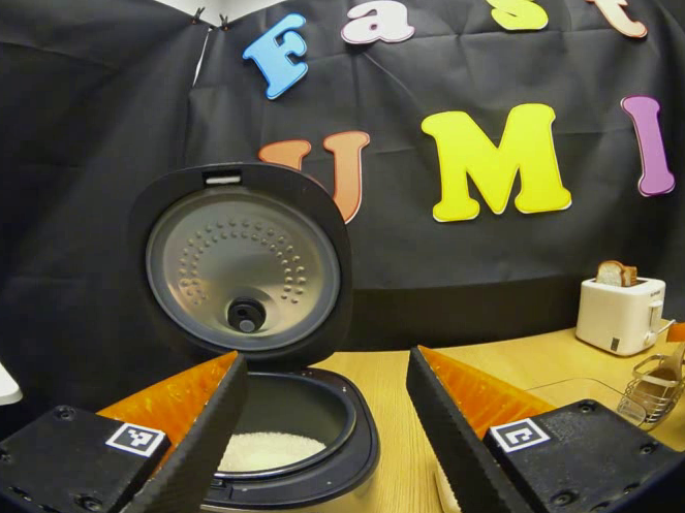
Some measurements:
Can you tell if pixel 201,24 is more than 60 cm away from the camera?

yep

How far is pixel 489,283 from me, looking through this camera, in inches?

The camera is 26.9 in from pixel 489,283.

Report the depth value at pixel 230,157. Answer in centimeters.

Somewhere near 90.3 cm.

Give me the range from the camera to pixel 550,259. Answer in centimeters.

Around 62.9 cm.

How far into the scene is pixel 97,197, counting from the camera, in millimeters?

687 mm, roughly.

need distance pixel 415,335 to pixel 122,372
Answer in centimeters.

They're about 81.0 cm apart.

